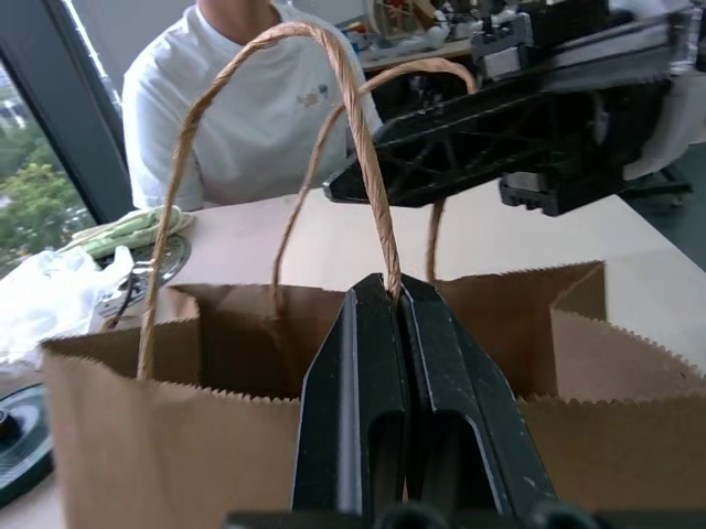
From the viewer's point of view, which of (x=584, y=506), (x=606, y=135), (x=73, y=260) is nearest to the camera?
(x=584, y=506)

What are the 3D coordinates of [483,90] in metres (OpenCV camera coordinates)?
(0.042, -0.057, 0.138)

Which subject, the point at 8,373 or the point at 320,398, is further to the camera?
the point at 8,373

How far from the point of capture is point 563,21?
0.428 ft

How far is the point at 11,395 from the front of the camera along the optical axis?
377 millimetres

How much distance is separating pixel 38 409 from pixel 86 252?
0.286 metres

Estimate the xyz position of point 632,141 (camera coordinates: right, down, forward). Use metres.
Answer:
(0.096, -0.043, 0.147)

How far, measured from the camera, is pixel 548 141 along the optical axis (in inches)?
5.54

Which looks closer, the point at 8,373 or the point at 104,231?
the point at 8,373

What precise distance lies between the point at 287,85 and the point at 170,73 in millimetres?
196

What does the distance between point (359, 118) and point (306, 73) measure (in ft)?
2.516

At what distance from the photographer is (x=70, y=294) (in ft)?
1.454

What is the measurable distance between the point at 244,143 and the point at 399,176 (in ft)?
2.306

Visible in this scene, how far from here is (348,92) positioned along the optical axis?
94 millimetres

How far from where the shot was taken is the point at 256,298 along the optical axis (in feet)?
0.759

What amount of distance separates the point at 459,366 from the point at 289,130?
784 millimetres

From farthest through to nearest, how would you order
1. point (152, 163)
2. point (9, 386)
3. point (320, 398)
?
1. point (152, 163)
2. point (9, 386)
3. point (320, 398)

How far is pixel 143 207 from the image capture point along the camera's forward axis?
0.800 m

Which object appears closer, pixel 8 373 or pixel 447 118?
pixel 447 118

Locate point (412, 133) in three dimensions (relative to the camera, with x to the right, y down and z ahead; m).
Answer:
(0.018, -0.040, 0.129)

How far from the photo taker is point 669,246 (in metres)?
0.380

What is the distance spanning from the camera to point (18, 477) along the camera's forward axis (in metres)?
0.298

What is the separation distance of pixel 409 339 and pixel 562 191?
4.28 inches
